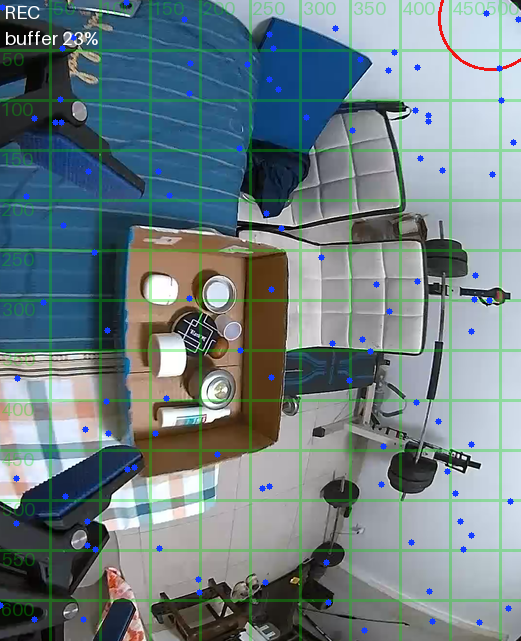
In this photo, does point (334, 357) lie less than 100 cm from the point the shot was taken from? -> Nope
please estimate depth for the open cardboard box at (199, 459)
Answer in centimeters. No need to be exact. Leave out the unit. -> 40
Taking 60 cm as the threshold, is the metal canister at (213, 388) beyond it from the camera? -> Nope
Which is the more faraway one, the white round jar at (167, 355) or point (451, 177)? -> point (451, 177)
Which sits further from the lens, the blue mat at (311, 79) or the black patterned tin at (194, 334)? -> blue mat
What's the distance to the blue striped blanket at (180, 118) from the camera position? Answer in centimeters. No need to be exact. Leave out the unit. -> 42
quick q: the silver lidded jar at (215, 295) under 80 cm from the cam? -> Yep
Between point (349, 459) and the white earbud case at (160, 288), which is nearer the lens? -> white earbud case at (160, 288)
